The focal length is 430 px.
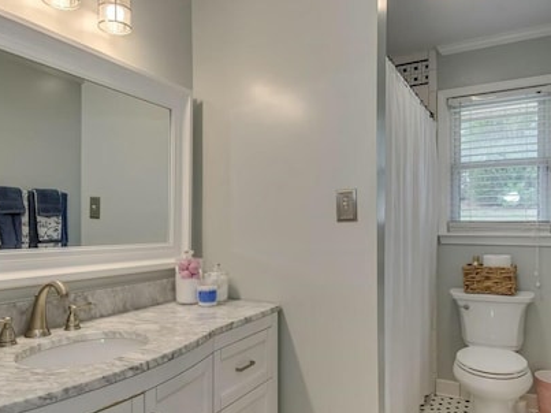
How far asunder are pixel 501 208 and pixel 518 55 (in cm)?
103

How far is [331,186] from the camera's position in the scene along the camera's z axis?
1.77 meters

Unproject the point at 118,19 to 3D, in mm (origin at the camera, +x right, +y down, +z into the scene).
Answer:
(-601, -711, 1626)

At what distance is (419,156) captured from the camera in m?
2.43

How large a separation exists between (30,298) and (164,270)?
621 mm

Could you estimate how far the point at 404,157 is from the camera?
2.14 metres

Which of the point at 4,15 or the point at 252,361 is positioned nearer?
the point at 4,15

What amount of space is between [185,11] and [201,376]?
1684 mm

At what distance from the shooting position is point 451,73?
10.2ft

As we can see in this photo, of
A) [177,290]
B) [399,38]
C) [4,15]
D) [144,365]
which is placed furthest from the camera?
[399,38]

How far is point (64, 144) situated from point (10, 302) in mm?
580

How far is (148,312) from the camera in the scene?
5.58 feet

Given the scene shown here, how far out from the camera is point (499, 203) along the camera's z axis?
2945 mm

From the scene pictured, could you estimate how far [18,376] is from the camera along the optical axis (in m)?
0.96

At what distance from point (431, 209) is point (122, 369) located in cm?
222

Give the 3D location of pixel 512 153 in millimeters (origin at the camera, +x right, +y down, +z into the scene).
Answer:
(1602, -355, 2932)

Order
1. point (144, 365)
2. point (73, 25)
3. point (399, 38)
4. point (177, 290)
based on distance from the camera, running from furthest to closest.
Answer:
point (399, 38), point (177, 290), point (73, 25), point (144, 365)

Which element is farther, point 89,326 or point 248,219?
point 248,219

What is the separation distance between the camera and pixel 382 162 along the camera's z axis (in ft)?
5.67

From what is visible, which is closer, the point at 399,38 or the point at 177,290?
the point at 177,290

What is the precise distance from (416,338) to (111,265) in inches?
66.3

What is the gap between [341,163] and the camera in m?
1.76

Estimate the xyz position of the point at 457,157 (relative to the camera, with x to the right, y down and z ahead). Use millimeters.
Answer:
(1294, -344, 3073)
